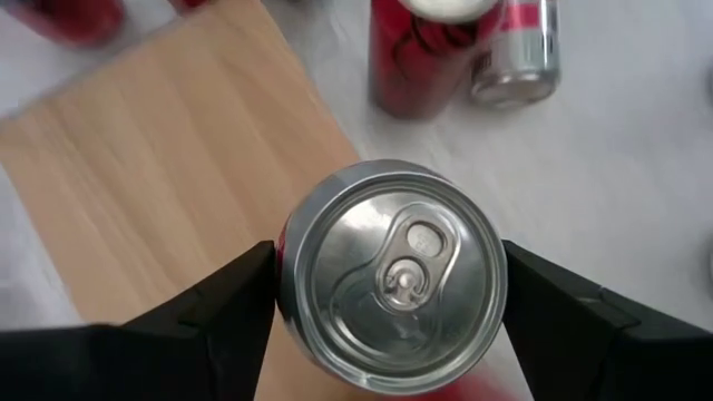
camera to pixel <548, 267> distance pls
(in centimetres)

8.8 centimeters.

What's the range from the camera to pixel <531, 382>? (in centimetres)

9.1 centimeters.

Are the camera and pixel <329, 232> separated by more than 4 centimeters?

Yes.

Tell me by how much pixel <523, 19> is farther from the camera than pixel <236, 321>. (in centimetres)

15.2 centimeters.

